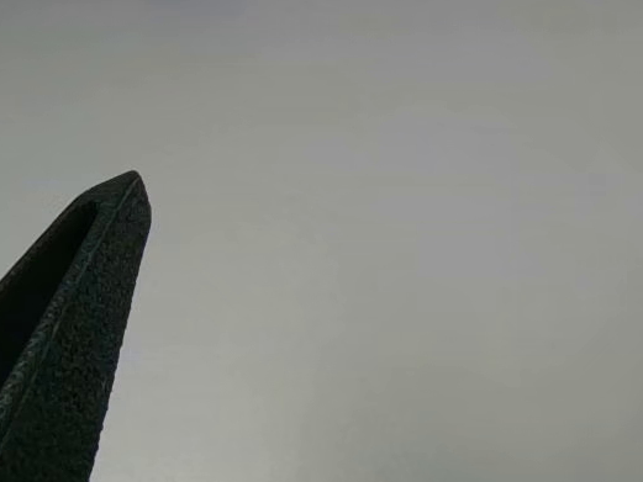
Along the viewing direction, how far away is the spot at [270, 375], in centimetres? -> 25.8 centimetres.
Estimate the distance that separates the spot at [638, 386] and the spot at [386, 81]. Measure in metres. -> 0.198 metres.
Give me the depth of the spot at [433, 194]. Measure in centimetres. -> 31.5 centimetres.
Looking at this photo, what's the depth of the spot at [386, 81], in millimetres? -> 379 millimetres.
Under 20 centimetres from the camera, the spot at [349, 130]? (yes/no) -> No.
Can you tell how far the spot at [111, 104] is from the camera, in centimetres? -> 38.6 centimetres.
